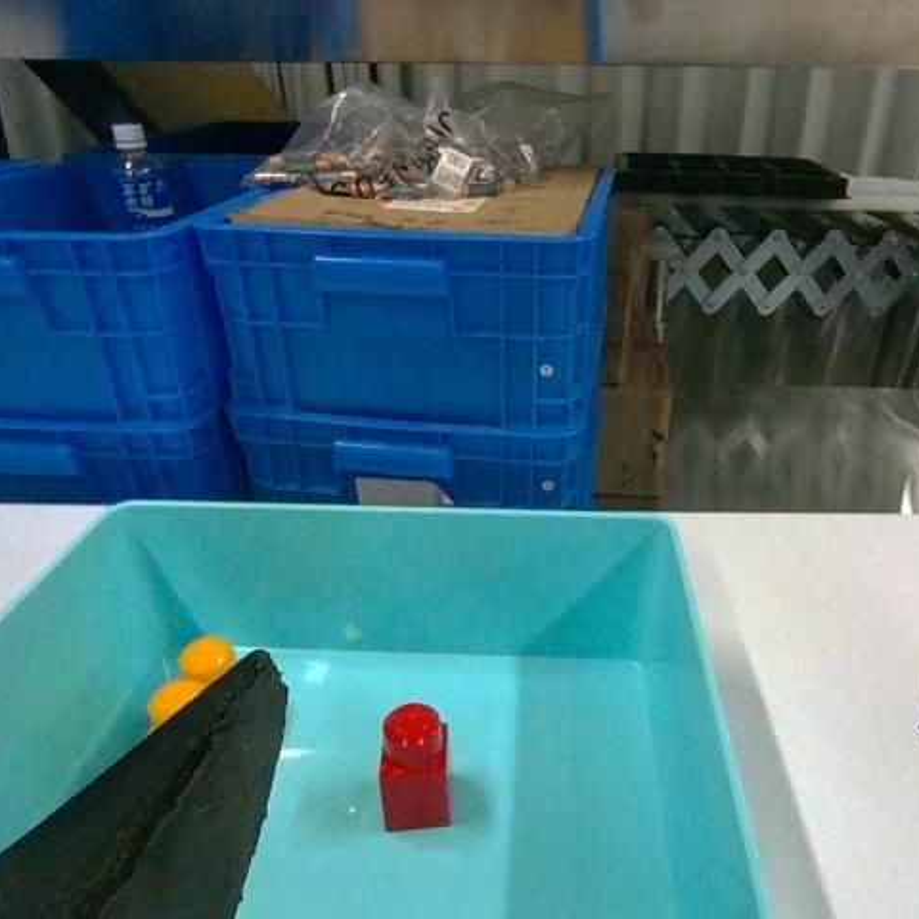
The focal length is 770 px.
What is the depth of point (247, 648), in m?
0.467
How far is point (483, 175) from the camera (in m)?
0.789
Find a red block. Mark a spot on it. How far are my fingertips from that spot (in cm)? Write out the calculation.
Where the fingertips would meet: pixel (593, 653), depth: about 10.1 cm
Red block: pixel (414, 766), depth: about 34.6 cm
Ahead = object depth - fingertip depth = 34.6 - 10.1 = 24.5 cm
Right of the fingertips: about -5.8 cm
Down from the fingertips: about 10.6 cm
Straight-line distance = sqrt(ahead^2 + right^2 + down^2) = sqrt(24.5^2 + (-5.8)^2 + 10.6^2) = 27.3 cm
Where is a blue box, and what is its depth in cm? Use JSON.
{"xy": [385, 324], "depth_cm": 61.8}
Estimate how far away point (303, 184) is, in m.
0.773
